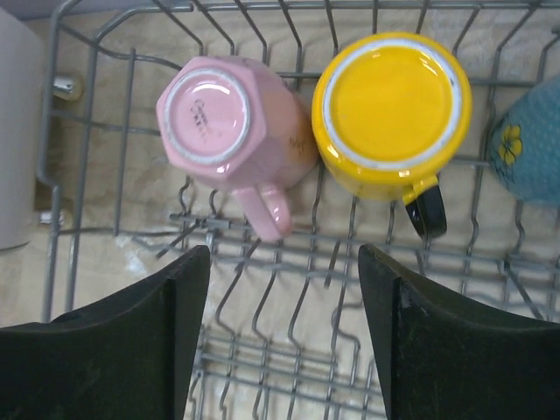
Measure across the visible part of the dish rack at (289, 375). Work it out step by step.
Physical span ≈ 34.1 cm
Edges: (52, 210), (524, 210)
Span in the image = 524 - 52 = 472 px
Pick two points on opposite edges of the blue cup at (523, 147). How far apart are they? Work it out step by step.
Physical span ≈ 6.7 cm
Edges: (523, 95), (523, 199)
Span in the image = 199 - 95 = 104 px
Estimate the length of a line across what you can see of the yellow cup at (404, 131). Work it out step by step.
Physical span ≈ 7.7 cm
Edges: (313, 112), (460, 144)
Span in the image = sqrt((460 - 313)^2 + (144 - 112)^2) = 150 px
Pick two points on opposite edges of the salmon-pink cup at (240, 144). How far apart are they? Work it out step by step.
Physical span ≈ 6.9 cm
Edges: (207, 185), (287, 89)
Span in the image = sqrt((287 - 207)^2 + (185 - 89)^2) = 125 px
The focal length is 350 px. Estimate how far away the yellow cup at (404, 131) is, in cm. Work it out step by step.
Depth = focal length * physical span / span in the image = 350 * 7.7 / 150 = 18.0 cm
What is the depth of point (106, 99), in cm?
32.4
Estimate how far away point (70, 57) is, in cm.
32.8
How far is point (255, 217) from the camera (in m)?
0.214
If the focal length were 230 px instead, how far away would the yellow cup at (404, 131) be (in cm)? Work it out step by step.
Depth = focal length * physical span / span in the image = 230 * 7.7 / 150 = 11.8 cm
